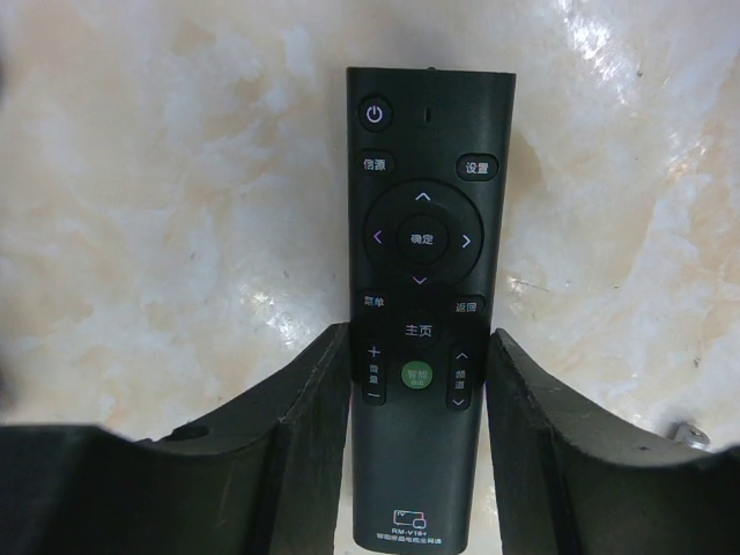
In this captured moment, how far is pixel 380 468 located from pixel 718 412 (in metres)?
0.117

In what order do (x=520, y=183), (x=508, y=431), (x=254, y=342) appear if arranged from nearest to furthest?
1. (x=508, y=431)
2. (x=520, y=183)
3. (x=254, y=342)

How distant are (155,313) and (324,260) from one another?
2.30 inches

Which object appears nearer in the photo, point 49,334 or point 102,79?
point 102,79

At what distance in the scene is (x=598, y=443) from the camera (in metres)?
0.072

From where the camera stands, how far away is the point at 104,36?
0.137m

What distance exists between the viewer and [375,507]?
16.0 cm

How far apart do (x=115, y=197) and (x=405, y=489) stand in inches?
4.88

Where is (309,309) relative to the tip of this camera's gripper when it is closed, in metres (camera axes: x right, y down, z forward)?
(-0.033, -0.009, 0.012)

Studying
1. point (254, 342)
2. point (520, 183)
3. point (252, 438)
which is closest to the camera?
point (252, 438)

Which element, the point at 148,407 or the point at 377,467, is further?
the point at 148,407

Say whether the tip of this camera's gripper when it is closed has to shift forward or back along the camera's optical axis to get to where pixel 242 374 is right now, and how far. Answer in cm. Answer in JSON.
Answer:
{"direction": "forward", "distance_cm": 2.3}

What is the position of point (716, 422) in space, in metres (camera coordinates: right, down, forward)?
(0.120, 0.050, 0.161)

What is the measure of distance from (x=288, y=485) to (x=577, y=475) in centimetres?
4.5

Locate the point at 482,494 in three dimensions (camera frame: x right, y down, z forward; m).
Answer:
(0.042, 0.080, 0.181)

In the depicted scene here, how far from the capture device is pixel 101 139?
0.484 feet

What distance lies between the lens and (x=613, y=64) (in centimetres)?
12.6

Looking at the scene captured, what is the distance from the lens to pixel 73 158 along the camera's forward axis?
0.150 m

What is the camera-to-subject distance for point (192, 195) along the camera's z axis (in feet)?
0.495

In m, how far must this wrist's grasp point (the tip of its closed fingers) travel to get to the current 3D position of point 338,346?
0.029

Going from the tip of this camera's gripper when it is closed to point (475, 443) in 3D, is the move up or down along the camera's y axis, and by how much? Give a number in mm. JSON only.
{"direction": "down", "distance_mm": 31}

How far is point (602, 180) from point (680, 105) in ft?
0.091

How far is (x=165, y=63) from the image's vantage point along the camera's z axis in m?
0.138

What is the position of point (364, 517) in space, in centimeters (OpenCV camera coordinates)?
(-0.1, 7.8, 16.3)

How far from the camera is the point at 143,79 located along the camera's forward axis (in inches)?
5.52

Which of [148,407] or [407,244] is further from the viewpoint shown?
[148,407]

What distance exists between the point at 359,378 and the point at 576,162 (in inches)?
3.41
